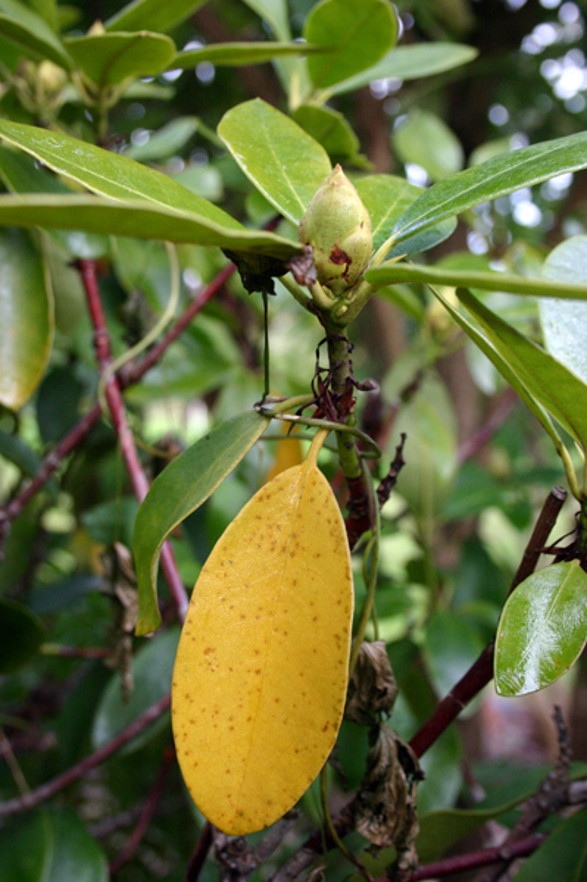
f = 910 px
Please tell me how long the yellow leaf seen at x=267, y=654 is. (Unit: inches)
About 3.8in

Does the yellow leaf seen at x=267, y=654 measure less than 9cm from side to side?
Yes

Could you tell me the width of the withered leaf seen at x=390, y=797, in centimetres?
About 1.6cm

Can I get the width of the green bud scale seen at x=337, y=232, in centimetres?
About 1.6cm

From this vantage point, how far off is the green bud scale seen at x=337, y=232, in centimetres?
About 21.2cm

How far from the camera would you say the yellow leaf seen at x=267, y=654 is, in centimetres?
About 21.4cm

